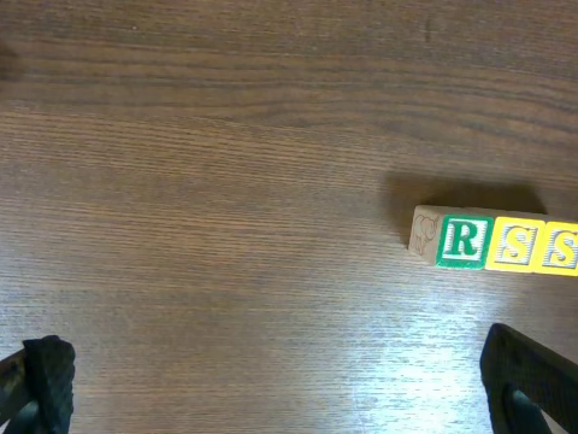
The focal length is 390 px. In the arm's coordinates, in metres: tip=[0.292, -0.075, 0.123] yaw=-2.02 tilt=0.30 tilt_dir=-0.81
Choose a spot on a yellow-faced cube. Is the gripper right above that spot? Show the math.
Yellow-faced cube: at (518, 242)
Spot straight below the gripper: (239, 236)
Gap right in the image ≈ 0.152 m
Gap up in the image ≈ 0.000 m
Image right, in the arm's axes = (cos(yaw), sin(yaw)) = (cos(-2.02), sin(-2.02)) = (-0.434, -0.901)
Image up, in the arm's axes = (-sin(yaw), cos(yaw)) = (0.901, -0.434)
Move = gap right × image right + gap up × image up = 0.152 × (-0.434, -0.901) + 0.000 × (0.901, -0.434) = (-0.066, -0.137) m
Target = tip + move = (0.292, -0.075) + (-0.066, -0.137) = (0.226, -0.212) m
Length of the move = √((-0.066)² + (-0.137)²) = 0.152 m
Lined up (within 0.02 m)? 0.152 ≥ 0.02, so no
